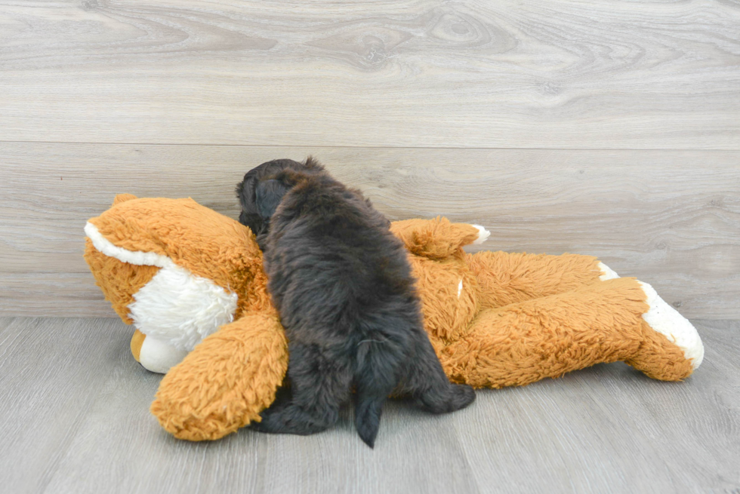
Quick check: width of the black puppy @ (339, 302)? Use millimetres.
Around 124 millimetres

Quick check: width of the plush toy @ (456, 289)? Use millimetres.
Around 246 millimetres

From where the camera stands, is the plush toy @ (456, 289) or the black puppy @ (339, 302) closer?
The black puppy

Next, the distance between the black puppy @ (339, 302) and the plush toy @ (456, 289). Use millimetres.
Around 164 millimetres

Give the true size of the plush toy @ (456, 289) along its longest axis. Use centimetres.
Around 60 centimetres

